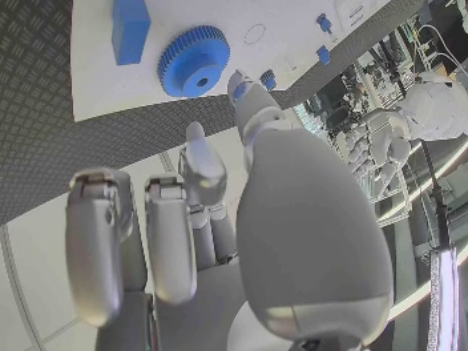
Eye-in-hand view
Q: Is the gear wider than 8 cm across? Yes or no?
A: No
Q: If a person carried the small blue block located at (130,23) to the gear, would they be moving it farther from the camera or closer to the camera?
A: Farther
